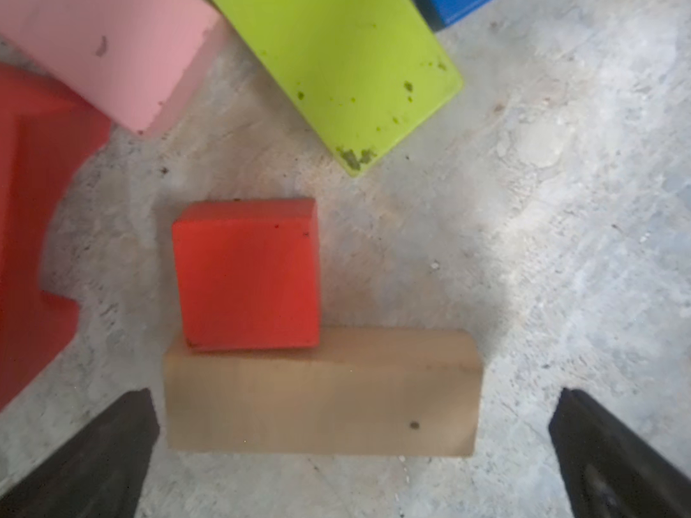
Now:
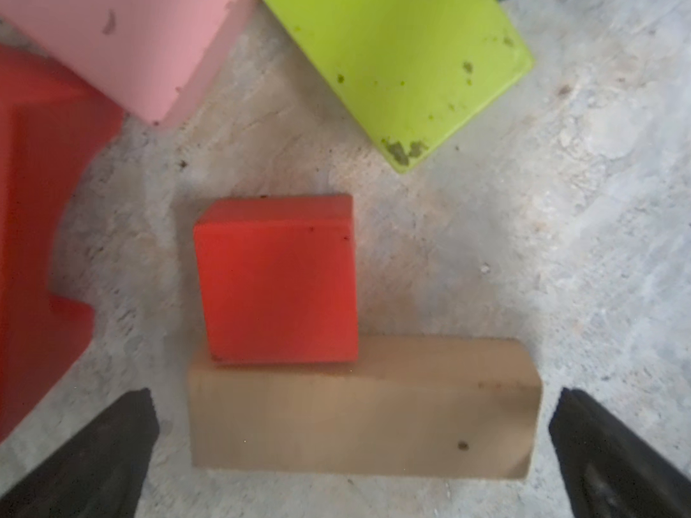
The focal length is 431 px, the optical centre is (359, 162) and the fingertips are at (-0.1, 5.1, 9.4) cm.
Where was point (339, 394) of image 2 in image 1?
[302, 377]
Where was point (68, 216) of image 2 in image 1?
[58, 218]
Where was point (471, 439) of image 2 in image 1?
[421, 418]
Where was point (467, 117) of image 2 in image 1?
[409, 129]
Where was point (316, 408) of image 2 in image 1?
[281, 391]
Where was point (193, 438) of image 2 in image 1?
[168, 423]
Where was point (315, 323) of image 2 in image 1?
[280, 310]
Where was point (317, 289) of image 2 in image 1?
[283, 279]
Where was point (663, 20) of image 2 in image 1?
[579, 48]
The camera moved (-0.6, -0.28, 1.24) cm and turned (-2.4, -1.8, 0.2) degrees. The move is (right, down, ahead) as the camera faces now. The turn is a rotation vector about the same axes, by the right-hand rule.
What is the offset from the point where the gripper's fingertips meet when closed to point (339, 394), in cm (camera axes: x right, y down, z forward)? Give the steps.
Same point in image 1: (302, 377)
Lens distortion: small
Without the rotation = (302, 377) rotated by (2.4, 1.8, -0.2) degrees = (317, 354)
Shift in y = 354 - 394 = -40 px
Pixels from centre = 354 - 162 = 192 px
Depth = (focal length × move down - pixels from centre × move ahead) / shift = (431 × (-0.28) - 192 × 1.24) / (-40) = (-120.68 - 238.08) / (-40) = -358.76 / (-40) = 9.0 cm
Right of the camera ≈ -0.4 cm
Down from the camera ≈ 4.5 cm
Offset = (right, down, depth) - fingertips = (-0.4, 4.5, 9.0) - (-0.1, 5.1, 9.4) = (-0.3, -0.6, -0.4) cm
Would the fingertips close on that exact spot? yes
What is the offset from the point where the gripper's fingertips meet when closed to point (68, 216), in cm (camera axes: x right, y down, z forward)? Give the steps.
Same point in image 1: (58, 218)
Lens distortion: small, but non-square pixels can throw off triangulation
Estimated depth ≈ 9.3 cm
Right of the camera = (x - centre x) × depth / focal length = (68 - 359) × 9.3 / 431 = -6.3 cm
Down from the camera = (y - centre y) × depth / focal length = (216 - 162) × 9.3 / 431 = 1.2 cm
Offset = (right, down, depth) - fingertips = (-6.3, 1.2, 9.3) - (-0.1, 5.1, 9.4) = (-6.2, -3.9, -0.1) cm
Would the fingertips close on that exact spot? no
